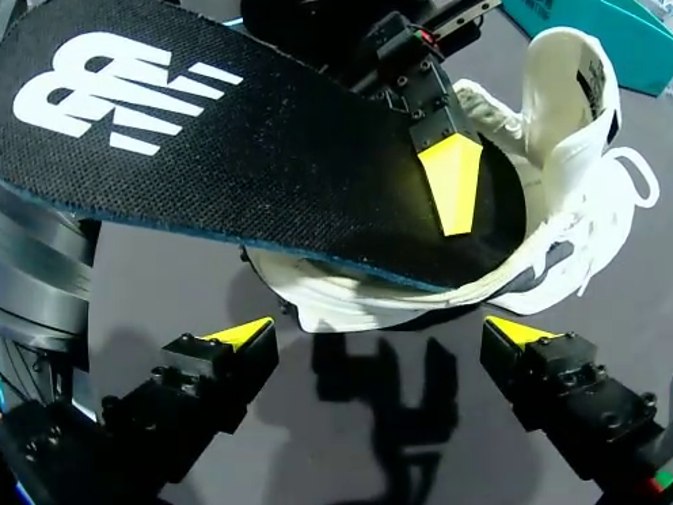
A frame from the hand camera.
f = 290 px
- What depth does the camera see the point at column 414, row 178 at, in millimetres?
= 100
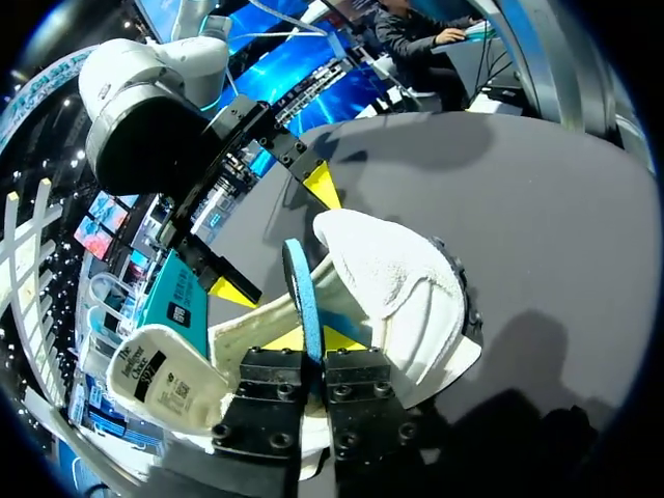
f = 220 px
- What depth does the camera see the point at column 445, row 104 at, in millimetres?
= 999
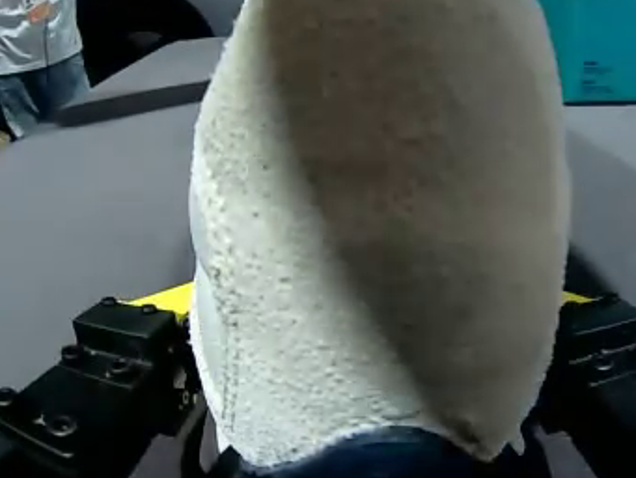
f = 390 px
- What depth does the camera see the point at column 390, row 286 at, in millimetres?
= 50
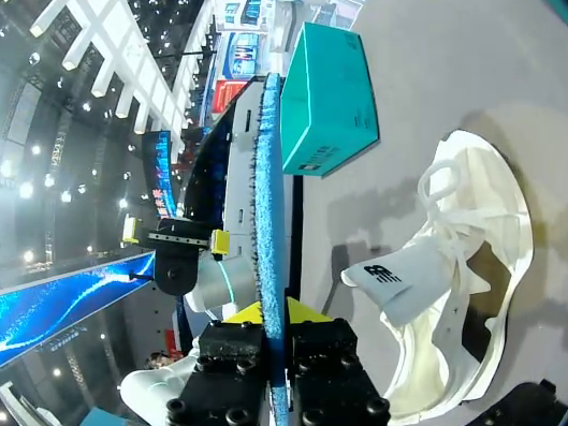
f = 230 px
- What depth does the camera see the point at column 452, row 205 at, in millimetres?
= 158
